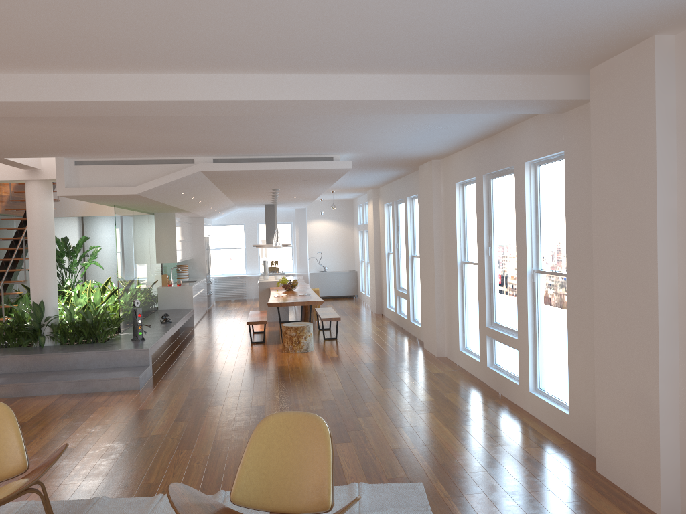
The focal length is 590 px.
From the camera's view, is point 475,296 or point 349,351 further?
point 349,351

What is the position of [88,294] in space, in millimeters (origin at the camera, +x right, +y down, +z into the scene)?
(-3848, 563, 8992)

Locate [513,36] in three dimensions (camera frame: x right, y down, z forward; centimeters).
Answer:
(96, -124, 334)

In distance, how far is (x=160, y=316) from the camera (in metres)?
10.7

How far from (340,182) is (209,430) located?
6516mm

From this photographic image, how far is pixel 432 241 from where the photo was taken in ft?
26.9

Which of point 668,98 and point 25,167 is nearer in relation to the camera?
point 668,98

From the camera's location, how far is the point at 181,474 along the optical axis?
4.34 m

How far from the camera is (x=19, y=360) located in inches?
287

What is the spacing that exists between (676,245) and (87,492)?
4.10m

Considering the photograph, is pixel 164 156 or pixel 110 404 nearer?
pixel 110 404

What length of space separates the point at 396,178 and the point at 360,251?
17.8ft

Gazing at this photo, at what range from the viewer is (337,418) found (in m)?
5.56

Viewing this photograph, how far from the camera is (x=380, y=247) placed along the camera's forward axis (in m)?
12.8

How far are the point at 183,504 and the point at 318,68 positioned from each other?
8.79ft

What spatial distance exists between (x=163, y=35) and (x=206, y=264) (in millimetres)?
11474

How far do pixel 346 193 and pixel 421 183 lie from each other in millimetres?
5240

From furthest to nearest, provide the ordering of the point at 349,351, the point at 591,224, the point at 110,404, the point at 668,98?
the point at 349,351 → the point at 110,404 → the point at 591,224 → the point at 668,98

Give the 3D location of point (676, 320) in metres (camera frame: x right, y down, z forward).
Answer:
(1.95, 0.37, 3.46)

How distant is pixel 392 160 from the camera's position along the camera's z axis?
798 cm

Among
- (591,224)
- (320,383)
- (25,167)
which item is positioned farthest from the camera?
(25,167)

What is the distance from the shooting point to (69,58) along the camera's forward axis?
3487mm

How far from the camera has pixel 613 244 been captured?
3.87 meters
